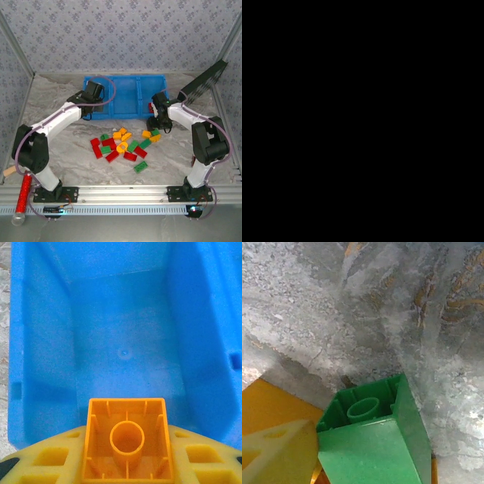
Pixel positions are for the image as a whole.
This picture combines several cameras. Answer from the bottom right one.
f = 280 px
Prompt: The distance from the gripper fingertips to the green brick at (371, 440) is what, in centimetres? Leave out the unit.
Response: 1.2

